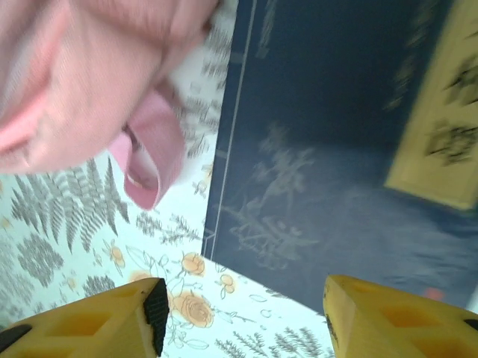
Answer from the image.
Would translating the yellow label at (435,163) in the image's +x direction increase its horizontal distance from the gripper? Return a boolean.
True
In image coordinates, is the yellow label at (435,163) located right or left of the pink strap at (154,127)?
right
